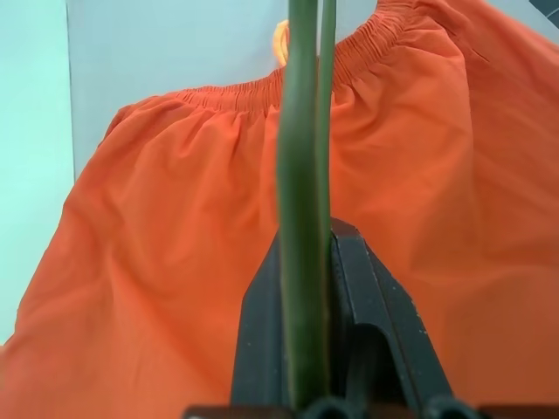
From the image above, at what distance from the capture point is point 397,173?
0.21m

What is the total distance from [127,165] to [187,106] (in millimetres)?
62

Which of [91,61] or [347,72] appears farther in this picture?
[91,61]

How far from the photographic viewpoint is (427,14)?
9.19 inches

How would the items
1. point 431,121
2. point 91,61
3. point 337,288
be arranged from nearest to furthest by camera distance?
point 337,288
point 431,121
point 91,61

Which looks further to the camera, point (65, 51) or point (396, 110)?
point (65, 51)

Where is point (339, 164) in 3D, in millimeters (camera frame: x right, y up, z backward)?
(40, 28, -225)

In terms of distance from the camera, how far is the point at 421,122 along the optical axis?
20.6 cm

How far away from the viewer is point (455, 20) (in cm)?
22.5

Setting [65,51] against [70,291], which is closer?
[70,291]

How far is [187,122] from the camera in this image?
0.817 feet

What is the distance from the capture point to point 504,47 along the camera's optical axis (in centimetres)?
21.5

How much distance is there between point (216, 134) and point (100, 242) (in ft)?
0.38

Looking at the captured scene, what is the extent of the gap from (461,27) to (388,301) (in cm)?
23.3

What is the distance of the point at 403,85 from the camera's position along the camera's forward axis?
0.723 feet

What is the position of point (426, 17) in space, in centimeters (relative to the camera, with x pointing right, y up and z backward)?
(10.0, 12.9, -23.1)

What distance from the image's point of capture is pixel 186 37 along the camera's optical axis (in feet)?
1.18

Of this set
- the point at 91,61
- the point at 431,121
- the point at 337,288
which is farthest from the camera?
the point at 91,61

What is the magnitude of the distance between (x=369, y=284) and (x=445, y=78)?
0.597 feet

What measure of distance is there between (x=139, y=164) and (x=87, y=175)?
4.4 cm

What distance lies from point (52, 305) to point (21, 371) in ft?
0.15

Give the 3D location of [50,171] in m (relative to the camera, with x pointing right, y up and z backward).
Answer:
(-0.237, 0.038, -0.359)

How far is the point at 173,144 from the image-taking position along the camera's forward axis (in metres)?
0.24
